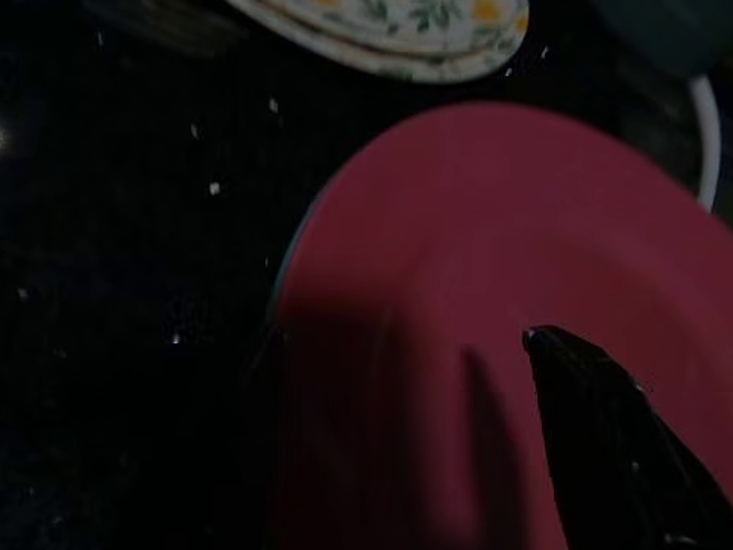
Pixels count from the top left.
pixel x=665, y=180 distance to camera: 22.1 cm
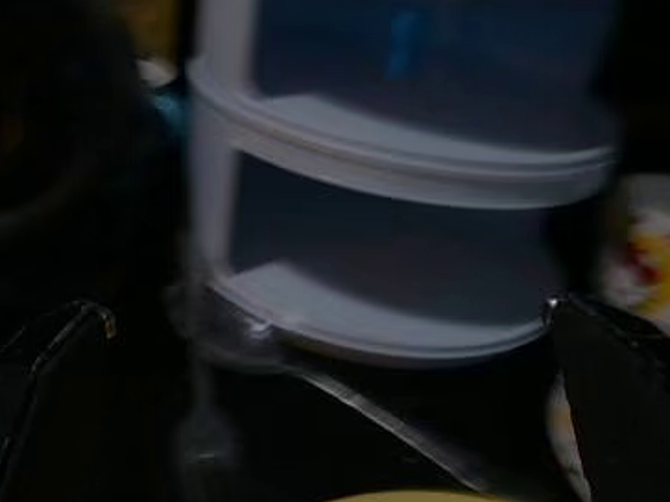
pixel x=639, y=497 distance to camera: 8.6 cm
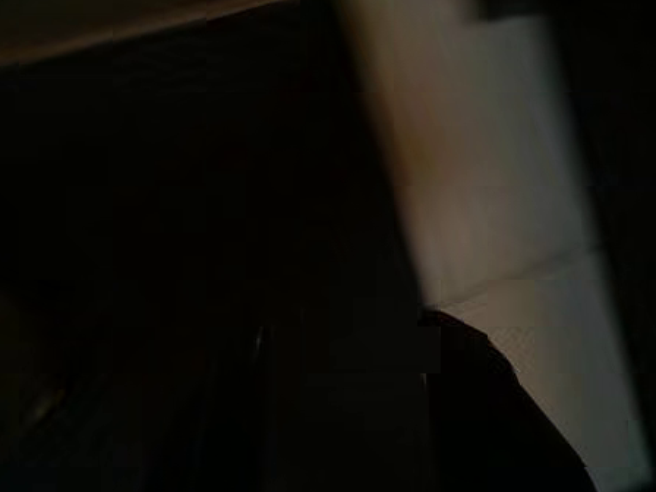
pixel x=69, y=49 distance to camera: 54.8 cm
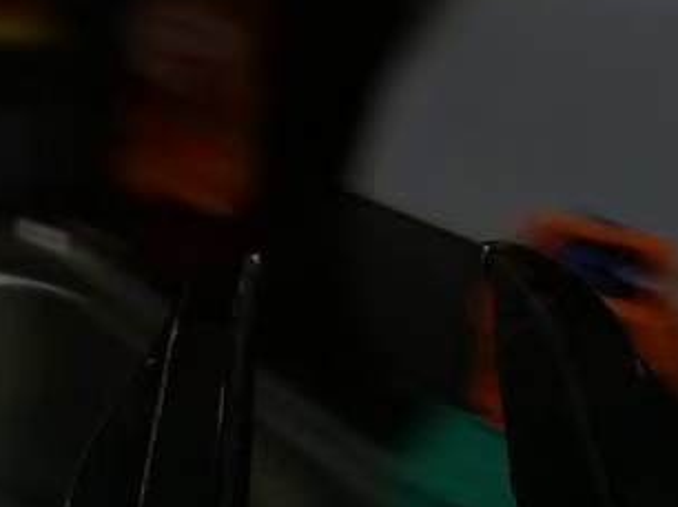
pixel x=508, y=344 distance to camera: 9.8 cm
